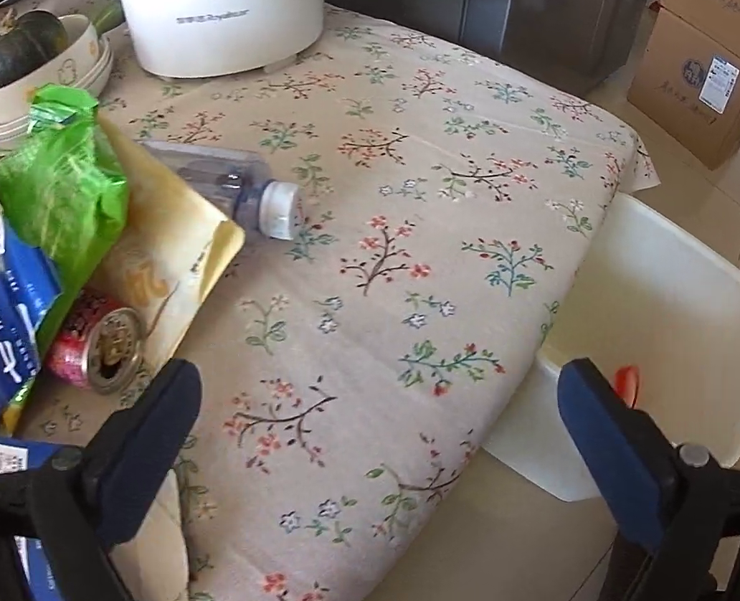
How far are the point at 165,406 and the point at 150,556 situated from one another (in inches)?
5.19

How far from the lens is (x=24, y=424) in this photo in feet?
0.613

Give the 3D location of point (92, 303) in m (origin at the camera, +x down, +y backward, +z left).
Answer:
(0.005, -0.181, 0.132)

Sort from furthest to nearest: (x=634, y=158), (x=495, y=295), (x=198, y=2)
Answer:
(x=634, y=158), (x=198, y=2), (x=495, y=295)

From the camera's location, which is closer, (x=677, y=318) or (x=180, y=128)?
(x=180, y=128)

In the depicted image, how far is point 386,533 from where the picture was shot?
17.8 cm

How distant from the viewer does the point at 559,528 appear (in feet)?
1.461

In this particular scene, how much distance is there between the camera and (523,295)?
0.245 meters

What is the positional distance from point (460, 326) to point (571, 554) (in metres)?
0.402

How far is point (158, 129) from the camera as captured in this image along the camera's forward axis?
0.327m

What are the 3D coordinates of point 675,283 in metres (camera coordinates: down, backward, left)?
(-0.007, -0.381, -0.318)

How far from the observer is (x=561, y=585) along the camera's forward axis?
40.6 cm

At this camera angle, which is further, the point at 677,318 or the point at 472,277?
the point at 677,318

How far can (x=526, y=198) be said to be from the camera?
0.291m

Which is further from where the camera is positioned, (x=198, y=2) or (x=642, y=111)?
(x=642, y=111)

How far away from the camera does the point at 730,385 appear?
299 millimetres

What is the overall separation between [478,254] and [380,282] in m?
0.064

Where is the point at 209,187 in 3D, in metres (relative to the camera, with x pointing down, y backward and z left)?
(-0.057, -0.214, 0.084)

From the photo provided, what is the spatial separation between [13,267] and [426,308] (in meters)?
0.209

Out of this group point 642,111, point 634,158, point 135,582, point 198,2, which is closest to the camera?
point 135,582

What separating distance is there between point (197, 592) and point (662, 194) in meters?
0.986

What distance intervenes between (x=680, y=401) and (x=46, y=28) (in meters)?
0.722

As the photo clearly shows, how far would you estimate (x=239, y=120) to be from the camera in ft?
1.097
